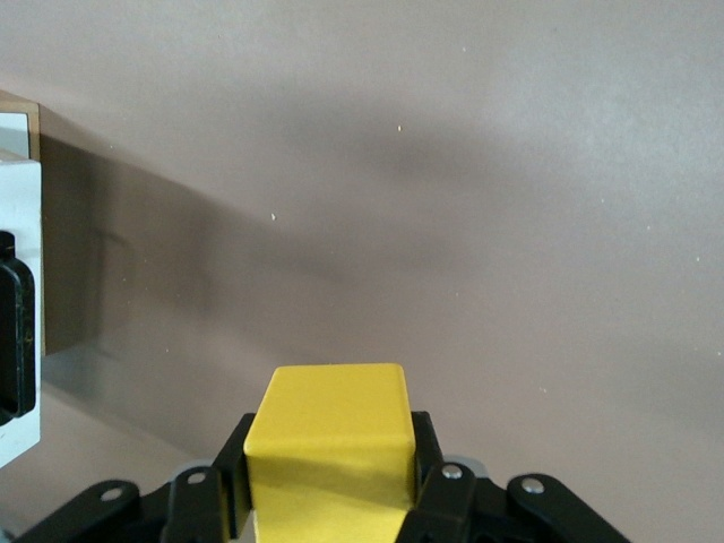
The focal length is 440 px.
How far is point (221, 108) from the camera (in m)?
0.419
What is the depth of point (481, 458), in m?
0.438
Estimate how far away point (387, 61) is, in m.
0.359
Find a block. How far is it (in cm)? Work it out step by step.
Location: (330, 441)
Endpoints: (246, 453), (413, 453)
Apparent size = 413 − 246 = 167 px
Physical size ≈ 4.9 cm
Depth = focal length × physical size / apparent size = 440 × 4.9 / 167 = 12.9 cm
